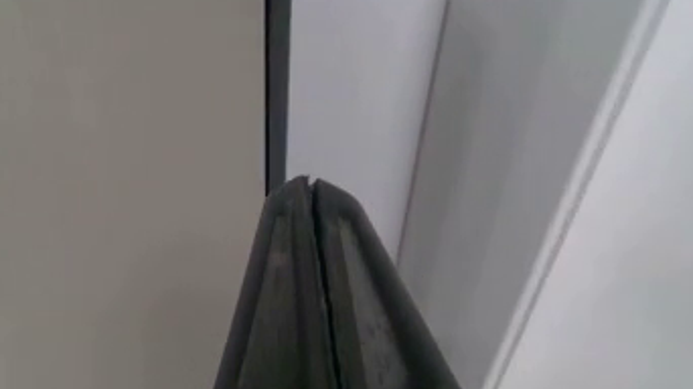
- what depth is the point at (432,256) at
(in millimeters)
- Approximately 679 millimeters.
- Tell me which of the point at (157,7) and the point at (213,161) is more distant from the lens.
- It's the point at (213,161).
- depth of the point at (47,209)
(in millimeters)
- Its depth is about 358 millimeters.
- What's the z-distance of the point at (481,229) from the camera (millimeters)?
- Roughly 555 millimeters.
